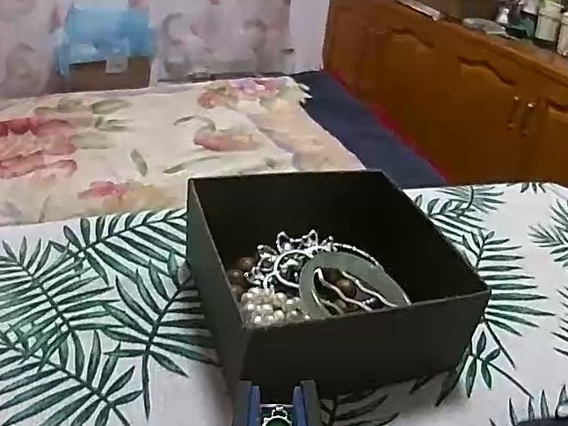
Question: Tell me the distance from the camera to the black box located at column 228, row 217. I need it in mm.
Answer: 322 mm

